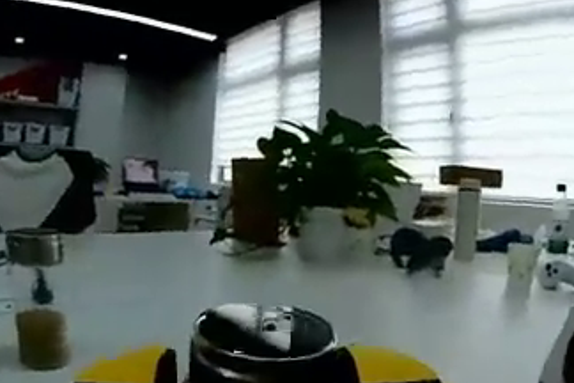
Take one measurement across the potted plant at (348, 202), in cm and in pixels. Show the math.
Actual size ≈ 31.4 cm
Edges: (324, 126), (362, 247)
Apparent size = √((362 - 324)² + (247 - 126)²) = 127 px
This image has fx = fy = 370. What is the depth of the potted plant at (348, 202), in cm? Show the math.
Depth = focal length · actual size / apparent size = 370 · 31.4 / 127 = 91.5 cm
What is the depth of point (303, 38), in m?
3.35
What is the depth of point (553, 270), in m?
0.56
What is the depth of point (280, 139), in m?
0.94
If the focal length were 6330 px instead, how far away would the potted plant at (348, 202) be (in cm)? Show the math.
Depth = focal length · actual size / apparent size = 6330 · 31.4 / 127 = 1565.1 cm
